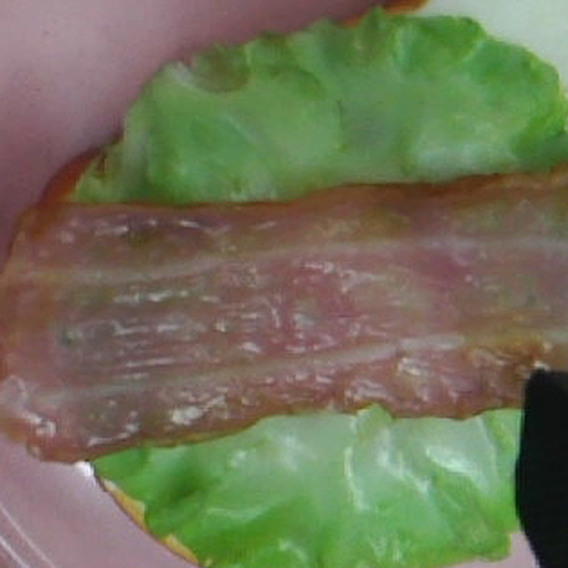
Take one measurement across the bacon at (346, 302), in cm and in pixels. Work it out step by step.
Actual span ≈ 3.8 cm
Endpoints: (338, 189), (355, 408)
Span in pixels = √((355 - 338)² + (408 - 189)²) = 220 px
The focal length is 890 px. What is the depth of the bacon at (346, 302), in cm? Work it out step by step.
Distance from the camera = focal length × actual span / span in pixels = 890 × 3.8 / 220 = 15.4 cm
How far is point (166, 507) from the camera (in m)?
0.173
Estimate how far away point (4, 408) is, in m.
0.149
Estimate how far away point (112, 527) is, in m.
0.195
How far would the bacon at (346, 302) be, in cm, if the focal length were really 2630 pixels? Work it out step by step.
Distance from the camera = focal length × actual span / span in pixels = 2630 × 3.8 / 220 = 45.4 cm
